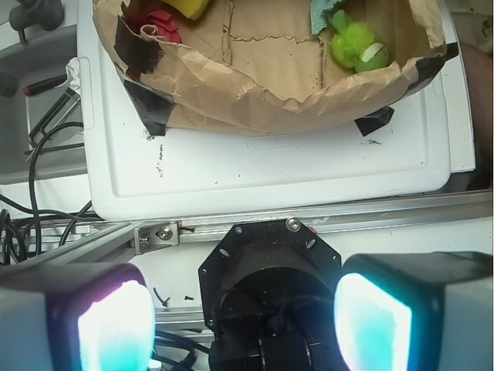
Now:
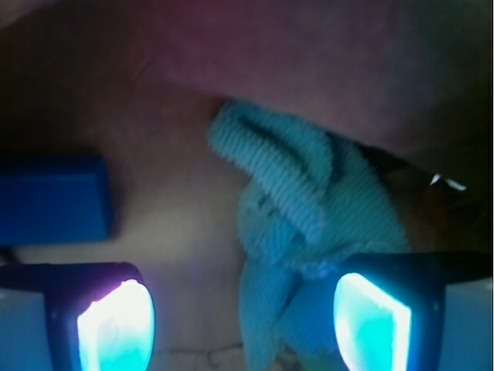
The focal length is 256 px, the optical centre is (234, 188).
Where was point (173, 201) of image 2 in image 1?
out of view
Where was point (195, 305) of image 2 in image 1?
[294, 23]
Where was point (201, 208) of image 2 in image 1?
out of view
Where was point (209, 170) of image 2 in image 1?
out of view
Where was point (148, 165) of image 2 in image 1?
out of view
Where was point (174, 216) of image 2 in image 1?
out of view
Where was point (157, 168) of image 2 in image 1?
out of view
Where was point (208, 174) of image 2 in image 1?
out of view
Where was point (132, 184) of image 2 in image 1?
out of view
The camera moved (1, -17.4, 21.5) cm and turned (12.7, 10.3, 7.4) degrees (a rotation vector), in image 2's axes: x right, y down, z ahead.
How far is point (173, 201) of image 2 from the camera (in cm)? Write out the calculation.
Match in image 1: out of view, so can't triangulate
Depth: about 10.2 cm
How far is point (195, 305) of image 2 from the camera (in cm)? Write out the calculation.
Match in image 1: (294, 23)
Lens distortion: too large to triangulate
Depth: about 10.7 cm
